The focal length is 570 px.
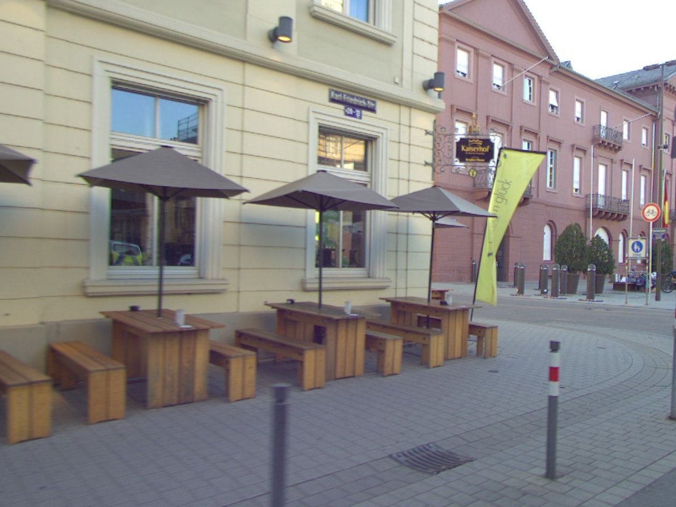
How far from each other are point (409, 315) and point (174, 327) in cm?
453

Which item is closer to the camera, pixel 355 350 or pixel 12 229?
pixel 12 229

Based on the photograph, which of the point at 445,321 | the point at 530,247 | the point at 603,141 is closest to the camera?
the point at 445,321

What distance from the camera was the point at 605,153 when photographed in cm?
4247

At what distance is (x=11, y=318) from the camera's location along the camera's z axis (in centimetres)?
607

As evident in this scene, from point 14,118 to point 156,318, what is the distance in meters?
2.41

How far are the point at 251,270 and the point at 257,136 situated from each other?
176 cm

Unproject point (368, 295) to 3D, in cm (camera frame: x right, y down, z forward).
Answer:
(51, 65, 919)

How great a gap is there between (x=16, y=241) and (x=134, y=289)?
4.21 ft

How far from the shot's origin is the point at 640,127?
151 ft

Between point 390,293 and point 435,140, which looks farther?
point 435,140

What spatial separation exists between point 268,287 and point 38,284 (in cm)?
280

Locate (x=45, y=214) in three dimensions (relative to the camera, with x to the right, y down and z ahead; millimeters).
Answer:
(-3096, -395, 6331)

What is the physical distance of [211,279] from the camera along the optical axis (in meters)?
7.49

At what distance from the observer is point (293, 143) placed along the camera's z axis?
822 centimetres

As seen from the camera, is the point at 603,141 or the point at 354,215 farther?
the point at 603,141

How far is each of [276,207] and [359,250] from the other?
2.22 m

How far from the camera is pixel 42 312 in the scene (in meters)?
6.36

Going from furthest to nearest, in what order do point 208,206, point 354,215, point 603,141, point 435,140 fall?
point 603,141, point 354,215, point 435,140, point 208,206

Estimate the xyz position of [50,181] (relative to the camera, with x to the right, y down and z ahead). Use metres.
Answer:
(-3.03, -0.74, 6.33)

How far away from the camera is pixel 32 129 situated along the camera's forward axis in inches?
243

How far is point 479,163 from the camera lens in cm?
992

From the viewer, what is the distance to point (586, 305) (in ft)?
55.5
